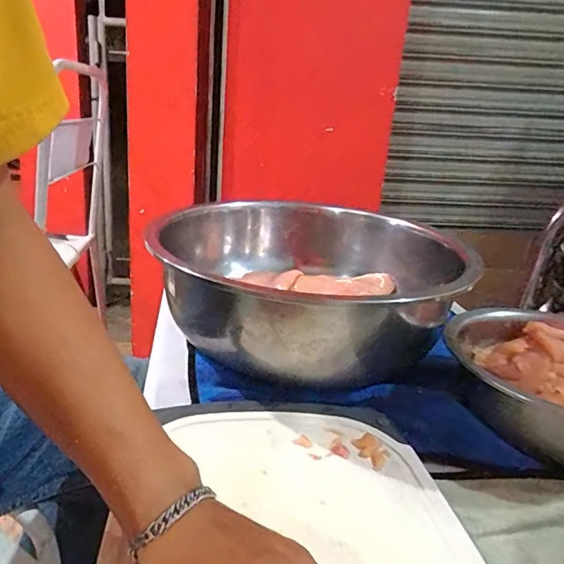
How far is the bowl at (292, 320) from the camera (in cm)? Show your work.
Edge pixels: (145, 235), (478, 282)
Physical size ≈ 39.9 cm
Size in the image = √((478 - 145)² + (282 - 235)²) = 336 px
Focal length ≈ 460 px
Distance from the camera = focal length · physical size / size in the image = 460 · 39.9 / 336 = 54.6 cm
